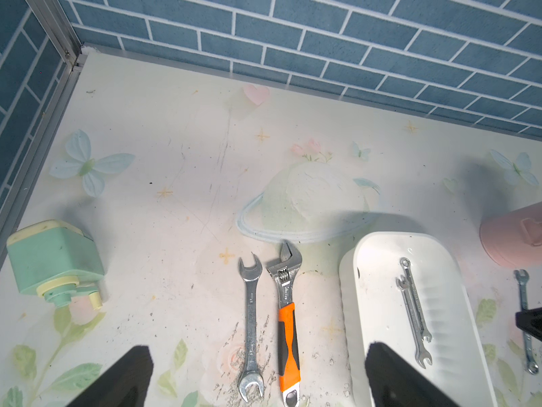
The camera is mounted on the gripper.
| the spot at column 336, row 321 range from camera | 33.7 centimetres |
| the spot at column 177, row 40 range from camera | 45.0 centimetres |
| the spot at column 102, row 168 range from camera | 34.8 centimetres |
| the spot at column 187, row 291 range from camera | 30.9 centimetres |
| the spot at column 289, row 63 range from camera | 47.9 centimetres |
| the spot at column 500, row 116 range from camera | 56.7 centimetres |
